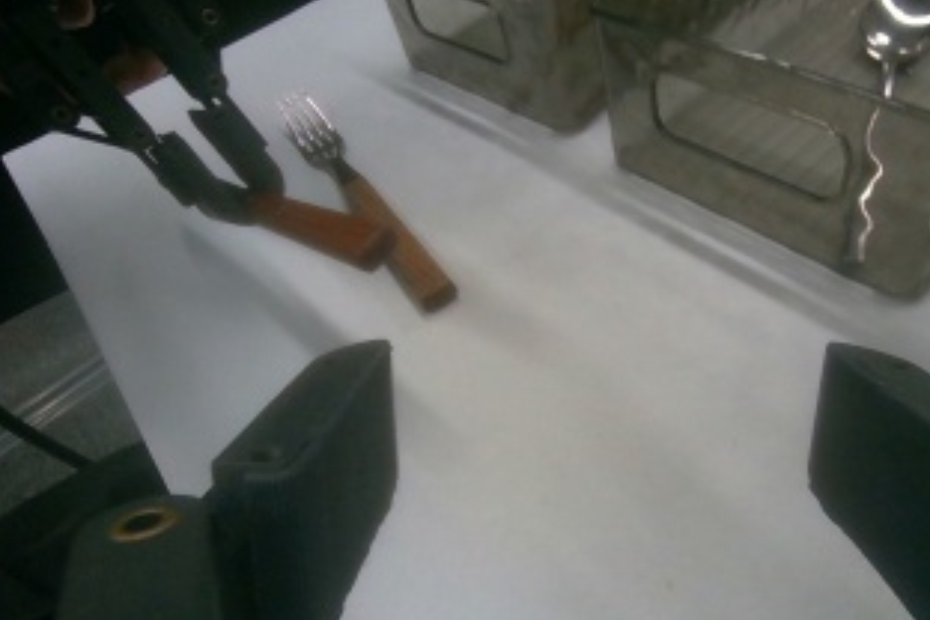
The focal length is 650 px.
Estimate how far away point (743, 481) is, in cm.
20.3
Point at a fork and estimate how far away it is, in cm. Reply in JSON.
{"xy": [314, 135], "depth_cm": 37.2}
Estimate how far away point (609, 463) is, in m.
0.22
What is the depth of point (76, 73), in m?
0.21
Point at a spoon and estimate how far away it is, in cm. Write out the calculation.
Location: (901, 13)
Edges: (864, 11), (918, 55)
Size in pixels = sqrt((918 - 864)^2 + (55 - 11)^2) = 70 px
Actual size: about 3.3 cm
Distance = focal length * actual size / size in pixels = 650 * 3.3 / 70 = 30.6 cm
